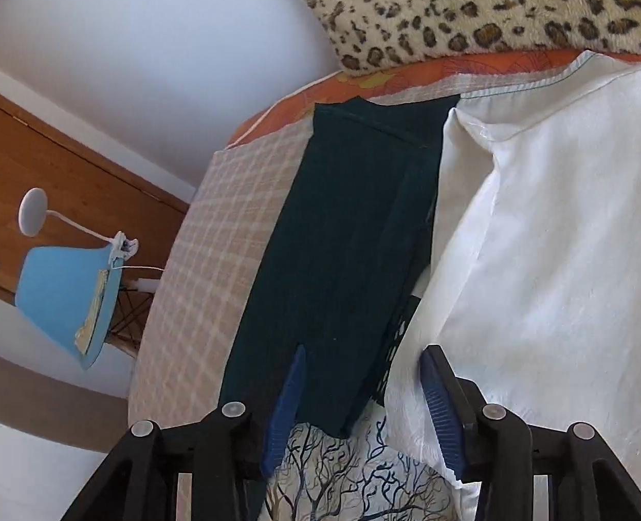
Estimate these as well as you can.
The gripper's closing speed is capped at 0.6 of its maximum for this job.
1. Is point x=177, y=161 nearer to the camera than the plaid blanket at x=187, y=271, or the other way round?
The plaid blanket at x=187, y=271
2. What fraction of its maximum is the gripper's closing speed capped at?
0.6 of its maximum
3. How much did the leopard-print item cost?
The photo can't show what it cost.
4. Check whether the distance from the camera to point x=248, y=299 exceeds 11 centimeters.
Yes
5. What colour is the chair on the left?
Light blue
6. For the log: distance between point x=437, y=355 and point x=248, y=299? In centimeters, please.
19.2 centimeters
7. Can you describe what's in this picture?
Two black gripper jaws with blue pads reach over a bed with dark green and white cloth on it, with a leopard-print item at the top and a chair with a lamp on the left.
